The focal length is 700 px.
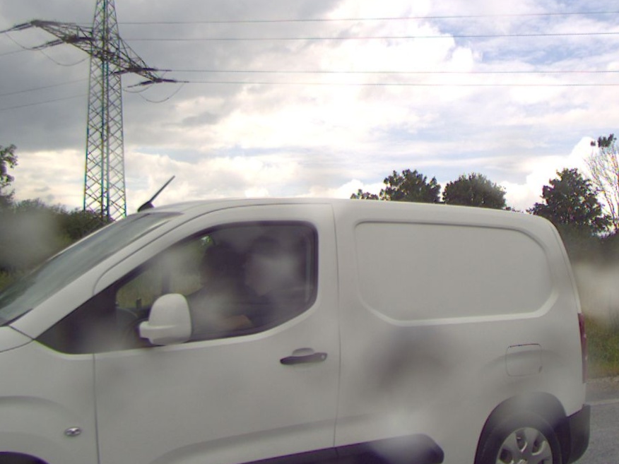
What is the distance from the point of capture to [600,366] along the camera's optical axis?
4132mm

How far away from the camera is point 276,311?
327 cm

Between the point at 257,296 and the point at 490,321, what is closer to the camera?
the point at 257,296

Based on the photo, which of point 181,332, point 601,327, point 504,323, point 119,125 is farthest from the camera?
point 119,125

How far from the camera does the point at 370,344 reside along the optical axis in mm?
3396

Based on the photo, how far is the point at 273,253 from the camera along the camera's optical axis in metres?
3.30

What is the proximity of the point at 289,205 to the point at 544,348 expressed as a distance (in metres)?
1.71

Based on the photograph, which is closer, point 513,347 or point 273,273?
point 273,273

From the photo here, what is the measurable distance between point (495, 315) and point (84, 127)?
55.7 meters

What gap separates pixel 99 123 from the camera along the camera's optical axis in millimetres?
57331

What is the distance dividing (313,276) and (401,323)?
20.5 inches

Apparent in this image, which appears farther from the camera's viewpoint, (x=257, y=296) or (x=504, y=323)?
(x=504, y=323)

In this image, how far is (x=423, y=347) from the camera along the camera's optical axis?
356 cm

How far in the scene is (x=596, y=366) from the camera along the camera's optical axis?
162 inches

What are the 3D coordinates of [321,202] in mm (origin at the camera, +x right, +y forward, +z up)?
(75, 3997, 162)

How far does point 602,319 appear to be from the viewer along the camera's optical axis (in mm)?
4173

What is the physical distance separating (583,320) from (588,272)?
32 centimetres

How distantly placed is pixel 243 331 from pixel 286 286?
31 cm

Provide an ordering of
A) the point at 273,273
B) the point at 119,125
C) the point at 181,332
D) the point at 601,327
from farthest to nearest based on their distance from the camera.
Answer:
the point at 119,125 → the point at 601,327 → the point at 273,273 → the point at 181,332

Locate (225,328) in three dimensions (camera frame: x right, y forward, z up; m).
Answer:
(-0.37, 3.12, -0.42)

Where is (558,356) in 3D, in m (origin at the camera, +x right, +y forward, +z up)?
(1.46, 3.97, -0.70)

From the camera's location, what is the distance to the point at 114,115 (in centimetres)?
5649

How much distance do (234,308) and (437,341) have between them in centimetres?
112
